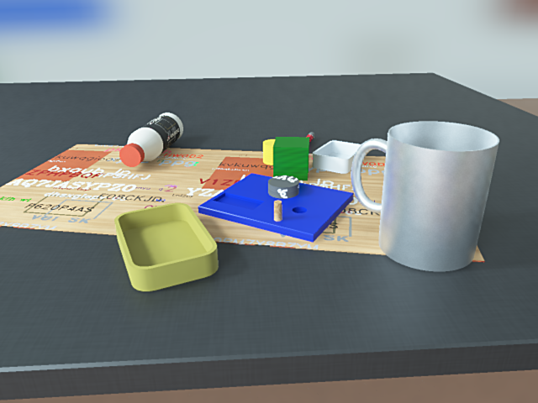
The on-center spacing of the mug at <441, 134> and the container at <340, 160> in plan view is 9.3 inches.
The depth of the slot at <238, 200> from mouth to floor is 0.2 inches.
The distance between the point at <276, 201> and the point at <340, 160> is 6.8 inches.
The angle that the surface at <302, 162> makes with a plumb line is 0°.
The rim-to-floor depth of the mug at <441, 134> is 4.2 inches.
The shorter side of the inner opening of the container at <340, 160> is 1.8 inches.
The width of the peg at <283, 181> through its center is 1.4 inches.
